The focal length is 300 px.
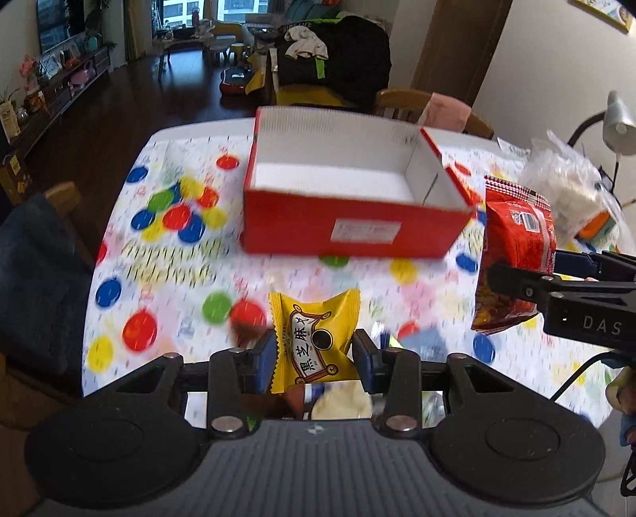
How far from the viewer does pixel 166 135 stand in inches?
20.75

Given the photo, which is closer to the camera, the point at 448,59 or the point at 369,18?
the point at 369,18

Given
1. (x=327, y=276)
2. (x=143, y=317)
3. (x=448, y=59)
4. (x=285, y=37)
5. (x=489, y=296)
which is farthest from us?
(x=448, y=59)

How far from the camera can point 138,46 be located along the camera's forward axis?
2956mm

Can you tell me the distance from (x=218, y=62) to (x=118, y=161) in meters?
2.266

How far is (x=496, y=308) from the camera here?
0.171 metres

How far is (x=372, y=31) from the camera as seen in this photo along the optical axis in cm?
154.4

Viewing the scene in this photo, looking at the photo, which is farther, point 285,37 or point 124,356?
point 285,37

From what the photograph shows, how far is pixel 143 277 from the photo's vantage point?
32.9 cm

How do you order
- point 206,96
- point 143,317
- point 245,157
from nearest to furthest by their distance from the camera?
point 143,317, point 245,157, point 206,96

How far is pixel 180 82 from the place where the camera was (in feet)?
8.127

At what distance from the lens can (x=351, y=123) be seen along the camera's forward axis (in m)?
0.449

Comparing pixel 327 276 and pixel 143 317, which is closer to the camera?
pixel 143 317

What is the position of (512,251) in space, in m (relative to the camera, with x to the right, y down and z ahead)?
(0.126, -0.008, 0.160)

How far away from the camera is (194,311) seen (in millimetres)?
315

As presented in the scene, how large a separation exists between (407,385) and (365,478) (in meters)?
0.039

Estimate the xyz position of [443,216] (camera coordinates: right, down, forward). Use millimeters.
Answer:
(154, -59, 332)

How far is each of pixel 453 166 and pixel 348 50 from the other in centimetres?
154.4

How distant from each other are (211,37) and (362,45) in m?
1.954

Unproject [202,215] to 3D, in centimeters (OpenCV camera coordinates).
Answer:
(-15.9, -7.1, 40.0)

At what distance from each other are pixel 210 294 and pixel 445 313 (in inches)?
11.65

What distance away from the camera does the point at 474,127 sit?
85.6cm

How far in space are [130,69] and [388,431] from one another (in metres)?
4.636
